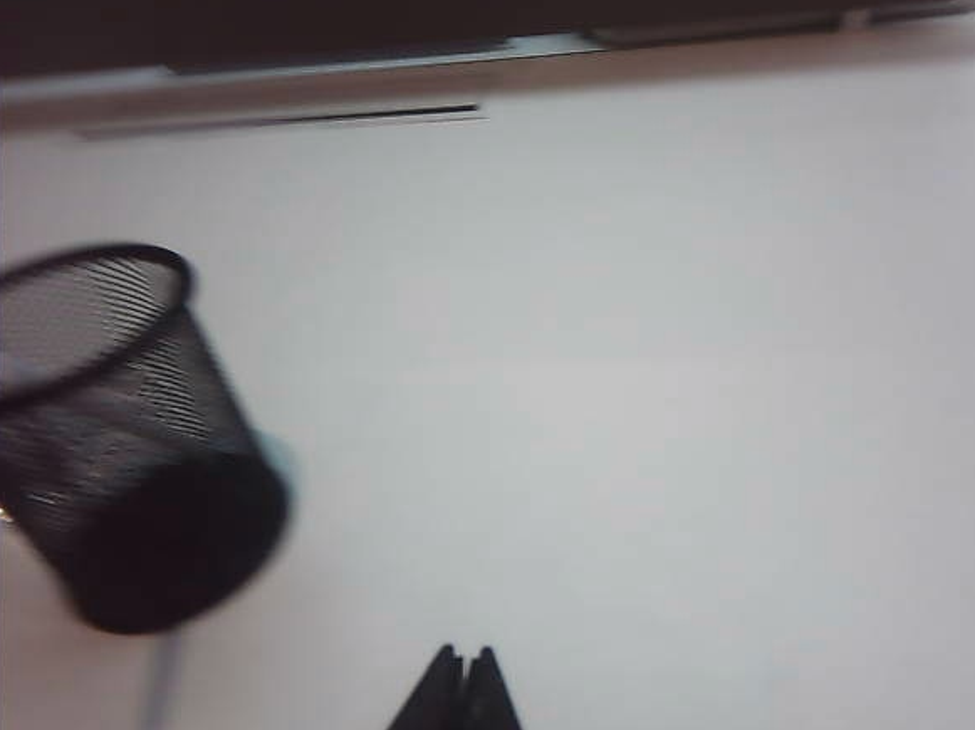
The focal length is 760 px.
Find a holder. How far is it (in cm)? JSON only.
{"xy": [138, 442], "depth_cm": 23.2}
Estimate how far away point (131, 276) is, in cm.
26.1
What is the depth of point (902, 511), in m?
0.25
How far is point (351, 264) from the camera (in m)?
0.44
